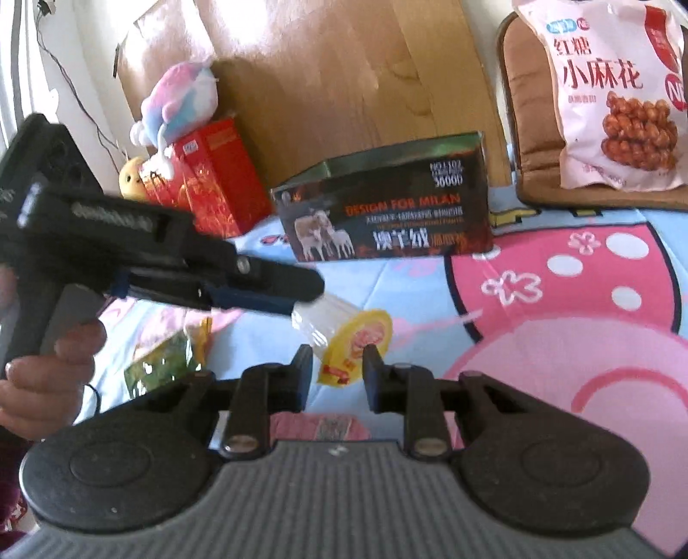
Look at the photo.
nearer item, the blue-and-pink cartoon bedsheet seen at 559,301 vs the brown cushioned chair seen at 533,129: the blue-and-pink cartoon bedsheet
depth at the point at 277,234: 44.3cm
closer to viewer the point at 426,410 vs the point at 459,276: the point at 426,410
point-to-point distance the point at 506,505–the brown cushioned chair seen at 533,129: 42.8cm
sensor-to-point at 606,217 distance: 20.9cm
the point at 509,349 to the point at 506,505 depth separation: 11.5cm
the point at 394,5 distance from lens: 29.5cm
